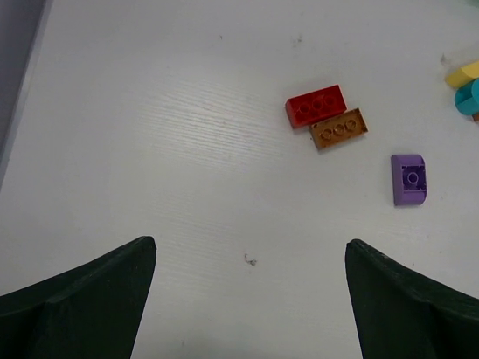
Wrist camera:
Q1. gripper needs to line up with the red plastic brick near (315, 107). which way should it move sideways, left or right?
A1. right

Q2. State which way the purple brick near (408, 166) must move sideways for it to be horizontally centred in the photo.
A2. left

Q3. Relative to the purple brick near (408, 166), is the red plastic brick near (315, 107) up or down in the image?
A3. up

